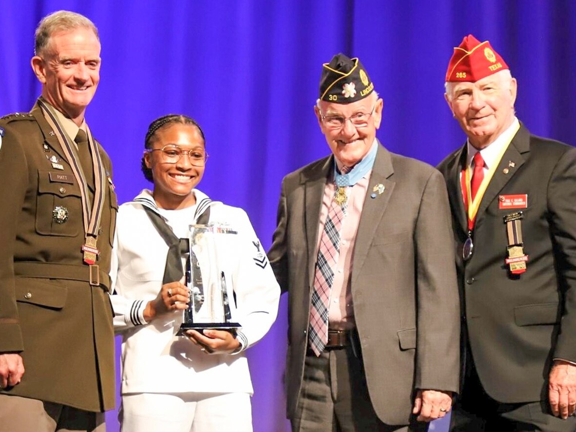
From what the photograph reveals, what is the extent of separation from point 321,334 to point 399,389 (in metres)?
0.33

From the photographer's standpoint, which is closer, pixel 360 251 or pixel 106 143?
pixel 360 251

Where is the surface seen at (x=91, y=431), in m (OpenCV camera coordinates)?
(-0.57, 0.62, 4.77)

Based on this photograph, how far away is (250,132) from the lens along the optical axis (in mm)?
9000

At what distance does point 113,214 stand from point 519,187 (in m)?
1.32

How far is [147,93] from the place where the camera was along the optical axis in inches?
352

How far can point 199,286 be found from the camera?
503cm

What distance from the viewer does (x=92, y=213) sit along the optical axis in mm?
4824

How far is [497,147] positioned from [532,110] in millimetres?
3204

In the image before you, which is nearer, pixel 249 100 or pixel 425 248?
pixel 425 248

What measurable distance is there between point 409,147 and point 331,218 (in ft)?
11.4

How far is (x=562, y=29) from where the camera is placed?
8799 mm

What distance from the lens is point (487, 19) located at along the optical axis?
29.0 ft

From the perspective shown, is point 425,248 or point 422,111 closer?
point 425,248

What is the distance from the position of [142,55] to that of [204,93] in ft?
1.28

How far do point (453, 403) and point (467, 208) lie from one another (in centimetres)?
66

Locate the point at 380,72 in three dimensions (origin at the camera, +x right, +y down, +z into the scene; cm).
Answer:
(50, -78, 897)

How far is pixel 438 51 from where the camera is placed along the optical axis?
29.2ft

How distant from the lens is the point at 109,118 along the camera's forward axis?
885cm

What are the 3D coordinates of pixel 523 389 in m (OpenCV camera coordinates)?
(0.73, 0.54, 5.16)

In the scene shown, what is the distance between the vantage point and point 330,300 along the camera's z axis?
17.4ft
